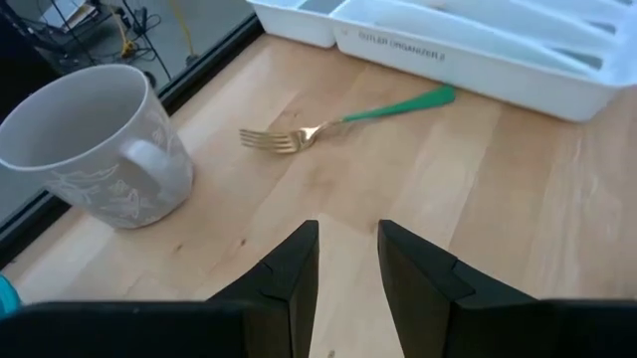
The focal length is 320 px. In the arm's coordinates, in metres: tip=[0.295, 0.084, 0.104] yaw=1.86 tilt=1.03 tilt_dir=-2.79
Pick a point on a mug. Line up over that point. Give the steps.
Mug: pixel (94, 149)
Spot straight below the gripper: (360, 328)
Offset right in the picture ~ -0.148 m
Offset up in the picture ~ 0.081 m
Picture right, in the arm's axes = (cos(yaw), sin(yaw)) = (cos(1.86), sin(1.86)) = (-0.285, 0.958)
Picture up, in the arm's axes = (-sin(yaw), cos(yaw)) = (-0.958, -0.285)
Move = offset right * picture right + offset up * picture up = -0.148 * (-0.285, 0.958) + 0.081 * (-0.958, -0.285) = (-0.035, -0.165) m
New position = tip + move = (0.295, 0.084) + (-0.035, -0.165) = (0.260, -0.081) m
Distance to move = sqrt((-0.035)**2 + (-0.165)**2) = 0.169 m
Lined up before the move (within 0.02 m)? 0.169 >= 0.02, so no
